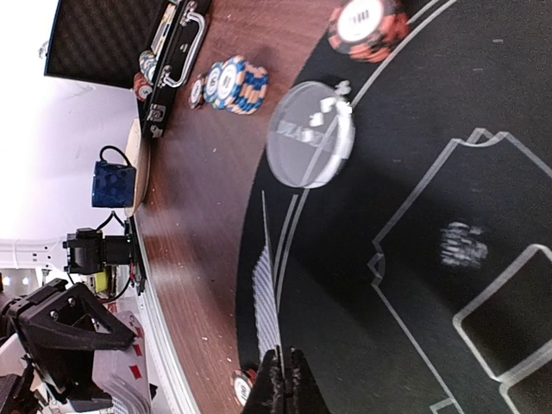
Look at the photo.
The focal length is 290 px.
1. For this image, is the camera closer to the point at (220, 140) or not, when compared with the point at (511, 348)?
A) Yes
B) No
B) No
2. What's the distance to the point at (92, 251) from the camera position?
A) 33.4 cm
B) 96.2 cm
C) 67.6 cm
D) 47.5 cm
D) 47.5 cm
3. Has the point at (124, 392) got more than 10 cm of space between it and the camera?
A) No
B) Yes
B) Yes
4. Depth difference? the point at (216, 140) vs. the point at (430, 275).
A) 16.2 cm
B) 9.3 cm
A) 16.2 cm
